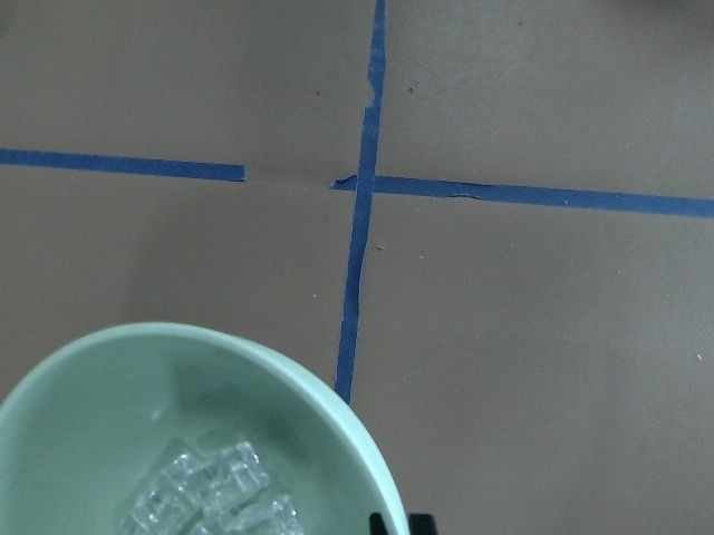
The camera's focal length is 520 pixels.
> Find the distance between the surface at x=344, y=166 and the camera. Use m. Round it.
about 0.30 m
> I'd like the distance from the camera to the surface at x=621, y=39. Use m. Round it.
about 0.30 m
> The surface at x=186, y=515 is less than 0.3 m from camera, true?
yes
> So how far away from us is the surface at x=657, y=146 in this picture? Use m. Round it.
about 0.29 m
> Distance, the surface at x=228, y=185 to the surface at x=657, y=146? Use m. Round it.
about 0.25 m
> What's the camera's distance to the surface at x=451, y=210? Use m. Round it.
about 0.30 m
